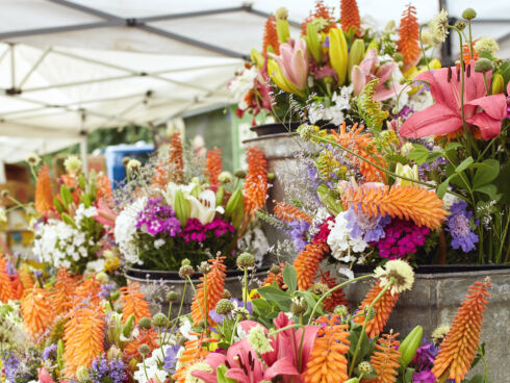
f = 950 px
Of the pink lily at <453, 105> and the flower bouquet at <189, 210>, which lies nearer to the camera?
Weighing the pink lily at <453, 105> against the flower bouquet at <189, 210> for camera distance, the nearer is the pink lily.
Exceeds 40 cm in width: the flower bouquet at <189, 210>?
No.
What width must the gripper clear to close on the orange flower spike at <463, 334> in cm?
The real width of the orange flower spike at <463, 334> is roughly 4 cm.
